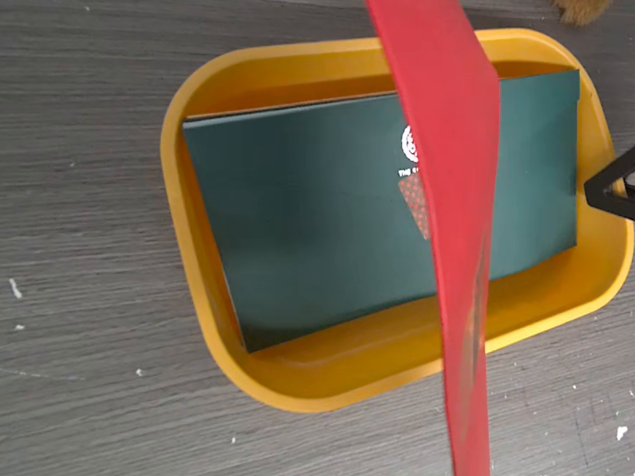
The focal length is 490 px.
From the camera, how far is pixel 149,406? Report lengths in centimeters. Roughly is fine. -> Approximately 28 cm
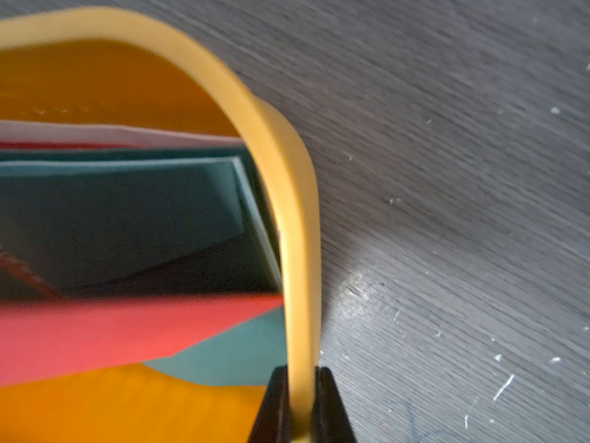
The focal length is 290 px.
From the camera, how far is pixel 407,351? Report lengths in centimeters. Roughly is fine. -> Approximately 14 cm
